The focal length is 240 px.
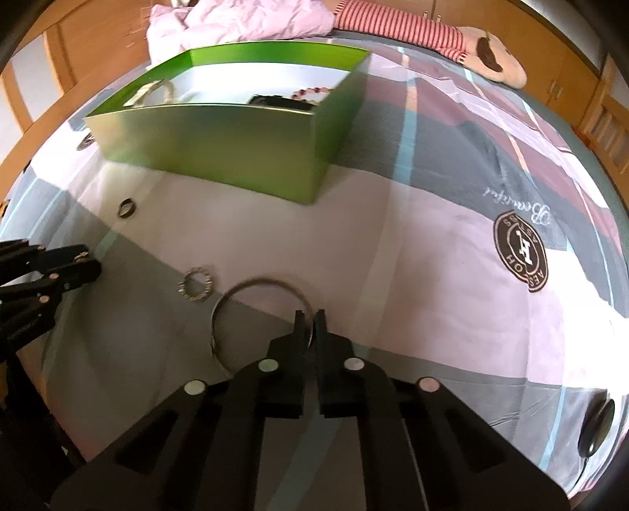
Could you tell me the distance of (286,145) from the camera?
0.126 metres

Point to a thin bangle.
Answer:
[252,287]

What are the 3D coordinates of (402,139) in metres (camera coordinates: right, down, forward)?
(0.093, -0.118, 0.214)

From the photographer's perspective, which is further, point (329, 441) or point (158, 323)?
point (158, 323)

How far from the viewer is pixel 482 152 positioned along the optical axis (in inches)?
8.28

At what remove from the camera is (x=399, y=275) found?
0.470ft

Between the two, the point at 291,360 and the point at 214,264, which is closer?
the point at 291,360

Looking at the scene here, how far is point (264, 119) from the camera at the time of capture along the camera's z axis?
0.114 metres

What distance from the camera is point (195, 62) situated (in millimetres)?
251

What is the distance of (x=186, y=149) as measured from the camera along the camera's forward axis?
15.2cm

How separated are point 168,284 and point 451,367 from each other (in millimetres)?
182

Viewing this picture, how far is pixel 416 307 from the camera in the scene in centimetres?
13.3

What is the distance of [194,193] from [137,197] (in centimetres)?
6.4

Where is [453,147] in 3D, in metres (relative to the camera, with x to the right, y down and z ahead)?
(0.159, -0.121, 0.217)

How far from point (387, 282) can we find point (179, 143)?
0.176 meters

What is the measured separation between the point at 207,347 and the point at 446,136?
0.308 meters

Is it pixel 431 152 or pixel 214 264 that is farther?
pixel 431 152

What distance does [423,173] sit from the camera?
7.50 inches
